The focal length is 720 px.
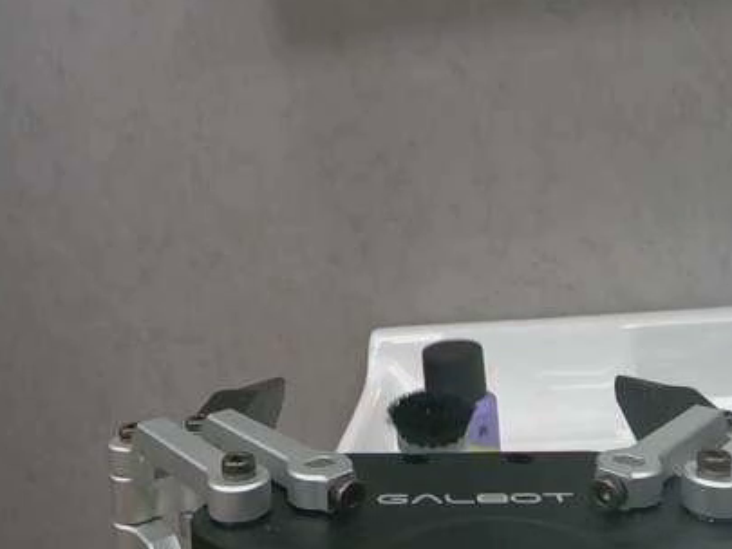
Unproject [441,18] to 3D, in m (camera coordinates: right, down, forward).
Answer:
(0.059, -0.198, 0.533)

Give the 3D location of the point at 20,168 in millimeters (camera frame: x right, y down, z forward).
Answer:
(-300, -93, 631)

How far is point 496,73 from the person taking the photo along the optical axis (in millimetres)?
536

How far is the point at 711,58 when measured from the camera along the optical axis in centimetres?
50.4

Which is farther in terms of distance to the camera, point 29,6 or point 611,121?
point 29,6

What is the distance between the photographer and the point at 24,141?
2.047 ft

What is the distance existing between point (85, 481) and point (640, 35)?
63.3 cm

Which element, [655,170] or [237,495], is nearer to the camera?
[237,495]

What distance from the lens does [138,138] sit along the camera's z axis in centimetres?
60.4

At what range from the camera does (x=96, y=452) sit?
694 millimetres

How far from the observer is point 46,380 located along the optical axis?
681 mm

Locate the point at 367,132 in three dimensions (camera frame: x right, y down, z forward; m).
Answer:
(0.002, -0.115, 0.566)

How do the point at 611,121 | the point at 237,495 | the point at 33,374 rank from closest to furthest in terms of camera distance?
the point at 237,495, the point at 611,121, the point at 33,374

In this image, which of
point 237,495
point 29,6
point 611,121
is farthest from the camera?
point 29,6

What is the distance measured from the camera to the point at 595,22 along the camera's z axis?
0.51 m

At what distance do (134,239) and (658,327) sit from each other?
443 millimetres

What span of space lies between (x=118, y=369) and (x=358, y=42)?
0.36 metres

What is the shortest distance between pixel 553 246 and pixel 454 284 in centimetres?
8.7

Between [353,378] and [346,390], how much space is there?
1.4 centimetres

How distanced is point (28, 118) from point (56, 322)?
0.602 feet

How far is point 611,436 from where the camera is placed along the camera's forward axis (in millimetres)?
510

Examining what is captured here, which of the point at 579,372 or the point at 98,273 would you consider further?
the point at 98,273

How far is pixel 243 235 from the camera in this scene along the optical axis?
609mm
